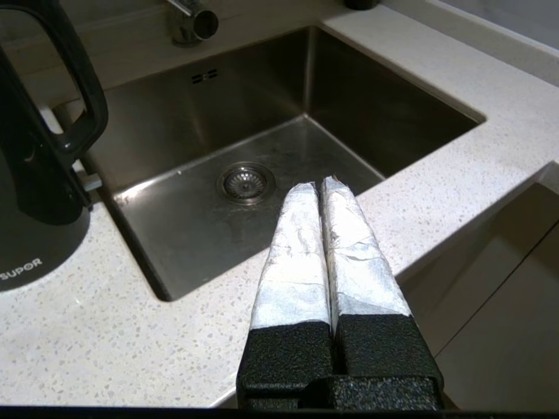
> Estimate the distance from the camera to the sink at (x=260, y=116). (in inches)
32.0 inches
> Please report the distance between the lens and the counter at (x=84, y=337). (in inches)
12.6 inches
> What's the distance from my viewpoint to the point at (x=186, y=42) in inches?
24.9 inches
